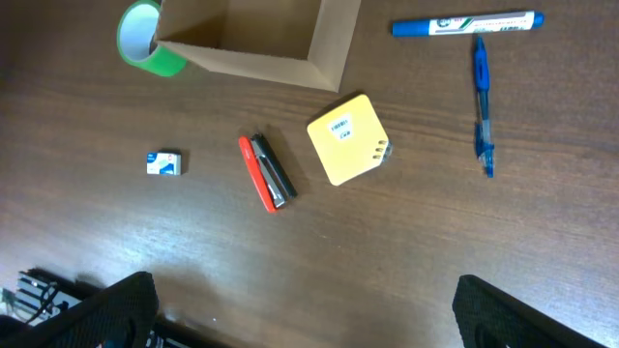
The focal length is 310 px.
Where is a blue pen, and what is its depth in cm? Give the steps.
Pixel: (485, 146)
Edges: (483, 41), (484, 169)
Size in the image = sqrt((484 - 483)^2 + (169 - 41)^2) = 128 px
Real size ≈ 12.9 cm
Distance = focal length * real size / size in the image = 310 * 12.9 / 128 = 31.2 cm
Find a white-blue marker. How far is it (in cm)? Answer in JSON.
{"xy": [527, 19], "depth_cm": 29.5}
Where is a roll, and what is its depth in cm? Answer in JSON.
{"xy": [158, 61], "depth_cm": 42.4}
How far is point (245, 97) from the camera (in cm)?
42.0
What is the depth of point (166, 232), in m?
0.465
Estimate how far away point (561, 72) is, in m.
0.298
